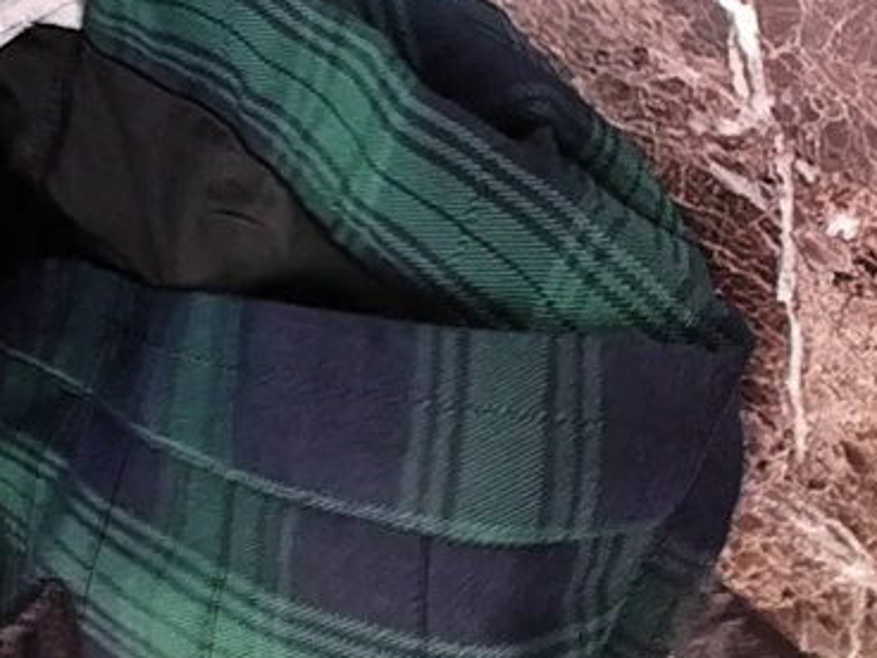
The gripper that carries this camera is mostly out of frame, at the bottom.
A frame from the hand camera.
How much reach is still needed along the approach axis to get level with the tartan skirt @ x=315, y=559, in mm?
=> 46 millimetres
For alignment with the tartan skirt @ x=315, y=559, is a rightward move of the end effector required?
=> no
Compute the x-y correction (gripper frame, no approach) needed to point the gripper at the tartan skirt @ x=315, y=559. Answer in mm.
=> left: 13 millimetres; down: 40 millimetres
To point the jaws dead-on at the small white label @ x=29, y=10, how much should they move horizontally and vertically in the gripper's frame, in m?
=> left: 0.10 metres; up: 0.05 metres
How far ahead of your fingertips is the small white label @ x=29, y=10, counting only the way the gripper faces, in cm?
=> 15 centimetres
